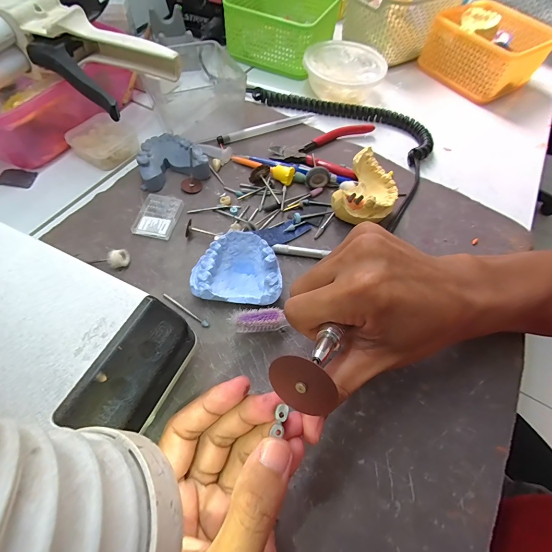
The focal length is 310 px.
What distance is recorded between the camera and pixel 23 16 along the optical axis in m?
0.26

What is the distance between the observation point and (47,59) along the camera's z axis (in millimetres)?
269

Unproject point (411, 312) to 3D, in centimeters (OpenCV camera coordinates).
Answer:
(6.9, 1.9, 15.7)

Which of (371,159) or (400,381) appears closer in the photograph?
(400,381)

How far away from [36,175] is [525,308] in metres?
0.44

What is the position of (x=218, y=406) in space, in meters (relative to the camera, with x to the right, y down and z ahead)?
(-0.029, 0.067, 0.158)

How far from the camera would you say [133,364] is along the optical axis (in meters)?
0.16

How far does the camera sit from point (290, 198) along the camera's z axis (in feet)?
1.03

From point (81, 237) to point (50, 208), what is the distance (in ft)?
0.17

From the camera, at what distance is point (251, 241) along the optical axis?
25.2 centimetres

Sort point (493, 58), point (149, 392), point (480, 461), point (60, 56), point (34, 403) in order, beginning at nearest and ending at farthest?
point (34, 403) → point (149, 392) → point (480, 461) → point (60, 56) → point (493, 58)

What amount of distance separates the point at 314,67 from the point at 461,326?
348 millimetres

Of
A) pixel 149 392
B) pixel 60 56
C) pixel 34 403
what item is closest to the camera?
pixel 34 403

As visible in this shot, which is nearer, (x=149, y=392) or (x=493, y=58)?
(x=149, y=392)

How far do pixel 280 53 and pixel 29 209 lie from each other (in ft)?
1.18

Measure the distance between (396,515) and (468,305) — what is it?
13.5cm

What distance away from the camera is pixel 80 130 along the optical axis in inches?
12.62

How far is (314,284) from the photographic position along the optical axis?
0.18 m

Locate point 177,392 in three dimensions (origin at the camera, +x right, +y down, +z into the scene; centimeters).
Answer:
(-6.9, 8.1, 21.4)

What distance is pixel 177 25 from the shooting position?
444mm

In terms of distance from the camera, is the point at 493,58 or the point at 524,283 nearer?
the point at 524,283

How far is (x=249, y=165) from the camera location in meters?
0.33

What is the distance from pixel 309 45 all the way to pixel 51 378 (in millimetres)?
455
